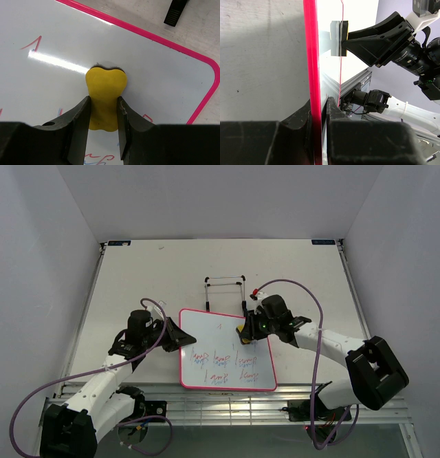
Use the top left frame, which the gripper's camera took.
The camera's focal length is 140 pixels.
Ranking the yellow eraser at pixel [105, 98] and point [197, 107] by depth, the farther comes out as point [197, 107].
Ranking point [101, 135] and point [211, 63] by depth, the farther comes out as point [101, 135].
Relative to the camera, point [185, 73] sits at a depth of 15.6 centimeters.
From the lens, point [161, 50] is about 15.4 centimeters away.
Point [198, 47] has a depth from the camera of 14.6 centimeters.
Point [157, 83] sits 16.6 centimeters from the camera.
Between the yellow eraser at pixel [105, 98] and point [185, 73], the distance is 9.8 centimeters.
The vector from point [198, 47] to point [157, 83] has a length of 5.8 centimeters.
